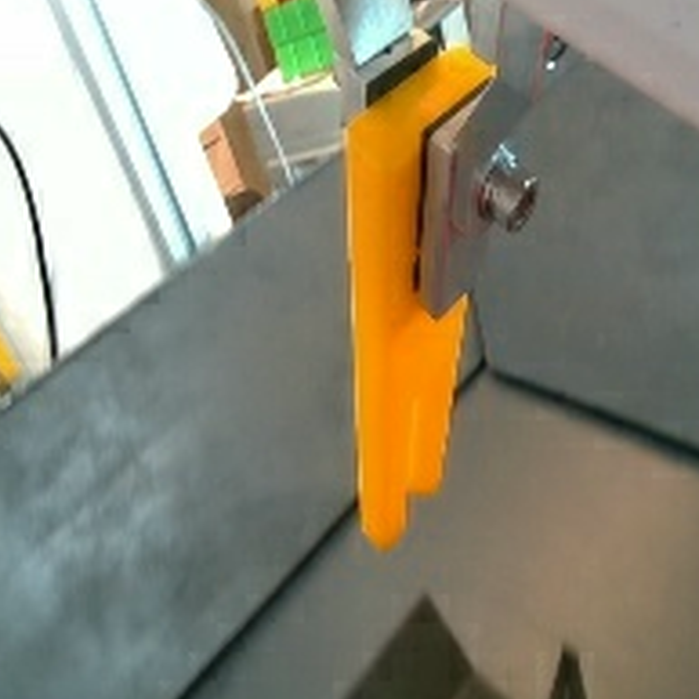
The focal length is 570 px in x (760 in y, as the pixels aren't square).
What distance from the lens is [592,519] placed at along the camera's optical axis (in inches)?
13.50

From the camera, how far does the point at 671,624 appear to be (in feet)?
0.918

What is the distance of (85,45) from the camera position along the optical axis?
50.6 cm

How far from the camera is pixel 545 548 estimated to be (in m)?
0.343

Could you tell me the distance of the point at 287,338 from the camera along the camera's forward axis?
18.38 inches

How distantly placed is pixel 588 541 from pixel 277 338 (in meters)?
0.260

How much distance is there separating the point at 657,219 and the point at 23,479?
0.458m

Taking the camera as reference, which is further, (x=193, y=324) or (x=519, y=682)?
(x=193, y=324)

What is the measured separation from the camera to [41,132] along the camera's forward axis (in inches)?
19.79

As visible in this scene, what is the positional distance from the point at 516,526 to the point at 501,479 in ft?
0.119

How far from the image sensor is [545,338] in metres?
0.440

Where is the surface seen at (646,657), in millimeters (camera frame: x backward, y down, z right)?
(-274, 117, 150)

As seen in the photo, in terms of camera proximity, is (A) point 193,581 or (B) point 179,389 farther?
(B) point 179,389

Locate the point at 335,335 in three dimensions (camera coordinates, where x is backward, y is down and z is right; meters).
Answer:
(-0.476, -0.009, -0.011)

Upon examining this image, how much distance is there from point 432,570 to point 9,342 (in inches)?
14.68

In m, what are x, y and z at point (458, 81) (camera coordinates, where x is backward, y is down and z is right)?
(-0.131, -0.047, 0.025)

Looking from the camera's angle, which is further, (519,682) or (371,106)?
(519,682)

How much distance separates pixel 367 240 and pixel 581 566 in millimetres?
256

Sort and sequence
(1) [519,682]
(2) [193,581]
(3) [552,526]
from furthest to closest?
(2) [193,581] → (3) [552,526] → (1) [519,682]

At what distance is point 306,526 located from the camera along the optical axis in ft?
1.377

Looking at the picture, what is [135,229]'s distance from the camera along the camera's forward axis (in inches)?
21.22

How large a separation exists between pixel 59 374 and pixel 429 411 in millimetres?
336

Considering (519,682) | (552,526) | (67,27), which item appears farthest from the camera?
(67,27)
